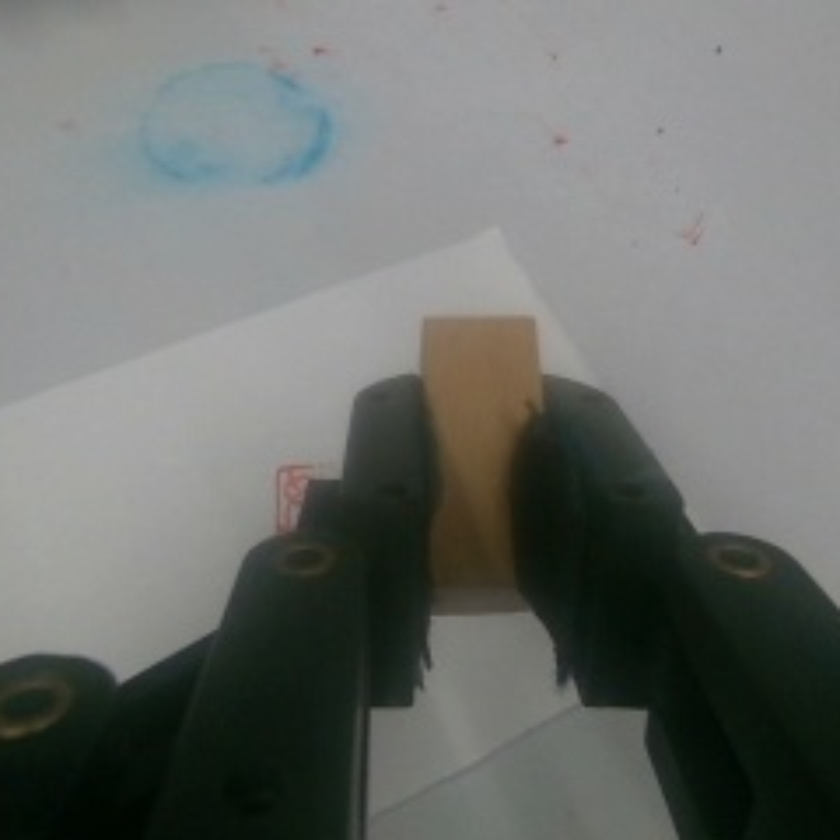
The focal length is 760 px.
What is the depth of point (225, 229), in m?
0.181
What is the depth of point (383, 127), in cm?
20.0
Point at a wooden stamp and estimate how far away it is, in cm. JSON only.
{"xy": [477, 460], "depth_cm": 9.7}
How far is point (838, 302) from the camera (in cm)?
18.6
